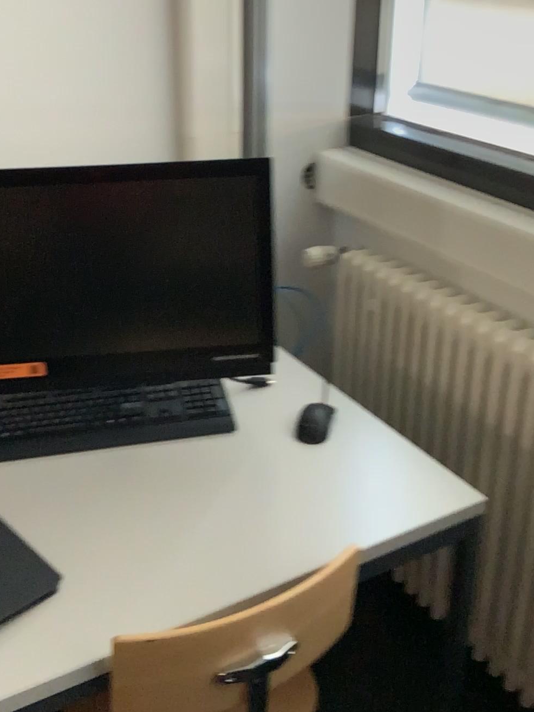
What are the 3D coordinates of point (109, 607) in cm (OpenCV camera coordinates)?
(-21, 33, 117)

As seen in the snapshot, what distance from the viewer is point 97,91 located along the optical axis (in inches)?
70.0

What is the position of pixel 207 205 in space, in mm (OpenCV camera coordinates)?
(-101, -254, 1446)

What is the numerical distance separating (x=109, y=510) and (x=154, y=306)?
353 millimetres

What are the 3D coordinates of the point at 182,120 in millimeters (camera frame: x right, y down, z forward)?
(-185, -518, 1870)

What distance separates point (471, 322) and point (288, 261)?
74 cm

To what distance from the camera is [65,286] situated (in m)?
1.46

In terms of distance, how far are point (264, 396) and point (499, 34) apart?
1003mm

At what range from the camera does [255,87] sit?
1.97m

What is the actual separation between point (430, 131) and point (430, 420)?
662 millimetres

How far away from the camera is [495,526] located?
1.77 meters

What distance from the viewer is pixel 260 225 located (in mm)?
1480

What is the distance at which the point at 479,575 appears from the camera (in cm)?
184

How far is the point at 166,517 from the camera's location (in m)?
1.35

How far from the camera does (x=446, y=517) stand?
4.52 feet

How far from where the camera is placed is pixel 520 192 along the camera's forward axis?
1690mm

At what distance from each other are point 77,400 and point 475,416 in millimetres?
771

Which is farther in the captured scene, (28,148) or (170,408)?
(28,148)

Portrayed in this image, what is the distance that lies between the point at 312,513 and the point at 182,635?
335 millimetres
